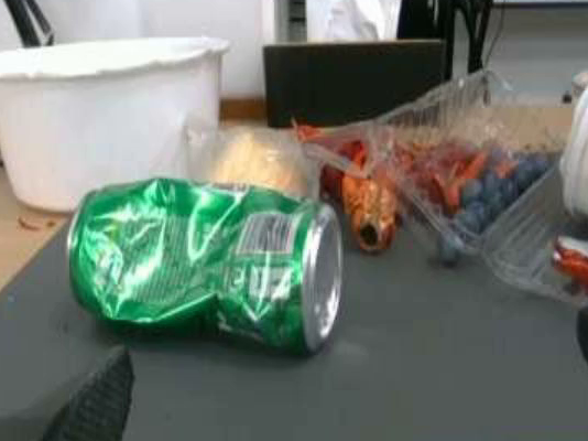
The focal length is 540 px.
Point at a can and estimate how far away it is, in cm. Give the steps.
Location: (208, 261)
Edges: (69, 237), (342, 280)
Apparent size = √((342 − 69)² + (280 − 237)²) = 276 px
True size ≈ 14.5 cm
Depth = focal length × true size / apparent size = 540 × 14.5 / 276 = 28.4 cm
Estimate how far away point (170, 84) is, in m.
0.428
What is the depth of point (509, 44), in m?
2.566
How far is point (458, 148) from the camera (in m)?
0.449
